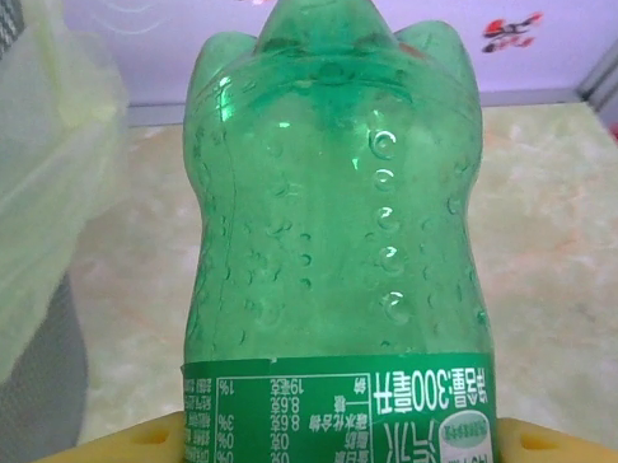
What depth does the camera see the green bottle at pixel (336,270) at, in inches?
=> 2.9 in
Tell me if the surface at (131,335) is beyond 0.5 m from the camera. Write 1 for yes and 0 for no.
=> 0
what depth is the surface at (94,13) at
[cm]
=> 33.8 cm
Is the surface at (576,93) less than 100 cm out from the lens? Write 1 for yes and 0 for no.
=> 1
